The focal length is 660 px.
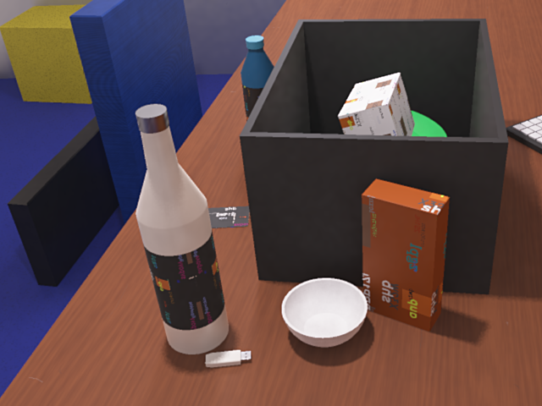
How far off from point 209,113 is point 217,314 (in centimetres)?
63.3

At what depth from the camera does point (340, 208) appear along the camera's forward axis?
2.594 feet

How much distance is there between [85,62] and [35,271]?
804mm

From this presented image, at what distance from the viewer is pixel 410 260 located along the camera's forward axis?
73.4 cm

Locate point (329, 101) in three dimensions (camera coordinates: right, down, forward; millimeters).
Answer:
(103, -177, 1144)

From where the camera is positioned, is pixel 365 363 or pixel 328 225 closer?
pixel 365 363

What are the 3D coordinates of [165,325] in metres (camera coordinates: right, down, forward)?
(-0.124, 0.144, 0.780)

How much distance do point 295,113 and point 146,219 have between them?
1.396 feet

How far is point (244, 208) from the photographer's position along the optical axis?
1029mm

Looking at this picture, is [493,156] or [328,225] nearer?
[493,156]

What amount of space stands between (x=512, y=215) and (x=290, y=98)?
1.227 feet

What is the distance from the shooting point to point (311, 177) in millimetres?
774

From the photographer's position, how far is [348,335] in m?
0.74

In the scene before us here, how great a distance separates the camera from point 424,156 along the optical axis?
0.73 metres

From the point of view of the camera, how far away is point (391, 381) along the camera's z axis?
721mm

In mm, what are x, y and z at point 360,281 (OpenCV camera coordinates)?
(116, 102, 850)

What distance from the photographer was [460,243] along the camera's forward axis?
783mm

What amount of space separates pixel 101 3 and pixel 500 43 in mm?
1143

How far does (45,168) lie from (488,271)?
6.152ft

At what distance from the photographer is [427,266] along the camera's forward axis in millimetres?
724
